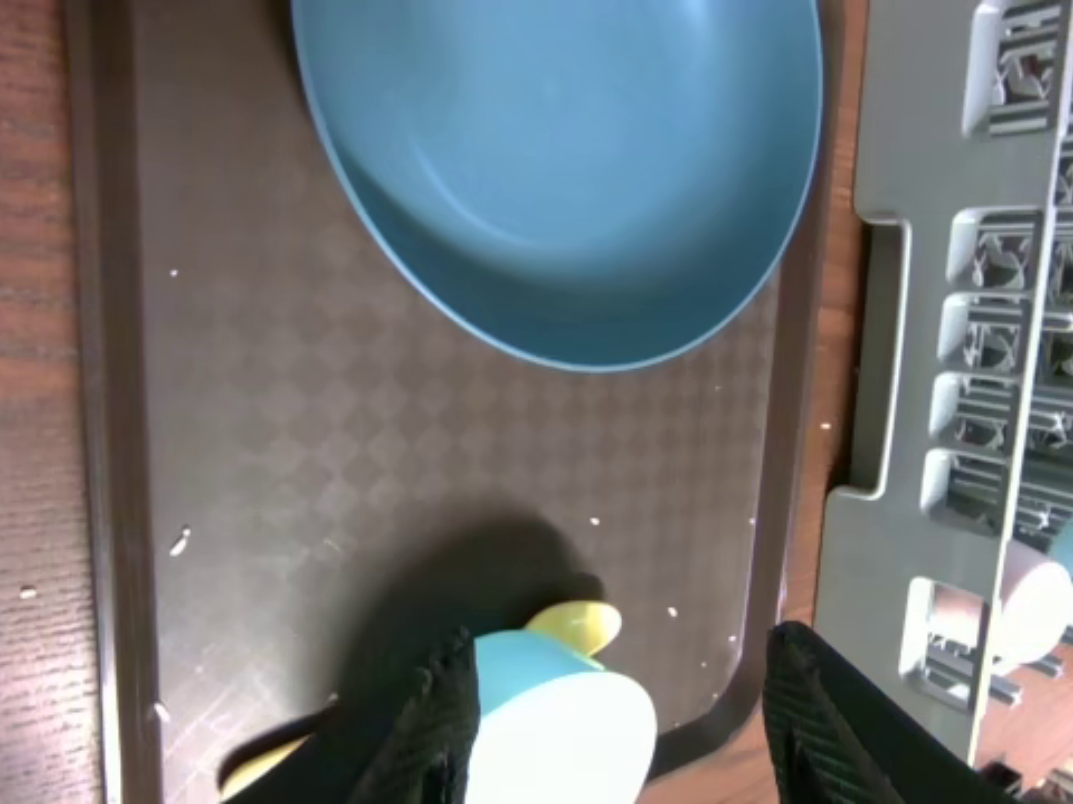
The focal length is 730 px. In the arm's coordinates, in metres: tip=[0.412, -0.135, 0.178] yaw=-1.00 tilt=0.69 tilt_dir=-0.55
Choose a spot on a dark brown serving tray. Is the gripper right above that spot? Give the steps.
Dark brown serving tray: at (416, 483)
Going straight down, the gripper lands at: (278, 425)
Error right in the picture ≈ 0.047 m
Error up in the picture ≈ -0.028 m
Picture right, in the arm's axes = (cos(yaw), sin(yaw)) = (cos(-1.00), sin(-1.00)) = (0.540, -0.841)
Picture up, in the arm's axes = (-sin(yaw), cos(yaw)) = (0.841, 0.540)
Move = error right * picture right + error up * picture up = 0.047 * (0.540, -0.841) + (-0.028) * (0.841, 0.540) = (0.002, -0.055) m
New position = tip + move = (0.412, -0.135) + (0.002, -0.055) = (0.414, -0.190) m
Length of the move = sqrt(0.002^2 + (-0.055)^2) = 0.055 m
Lined up (within 0.02 m)? 0.055 >= 0.02, so no
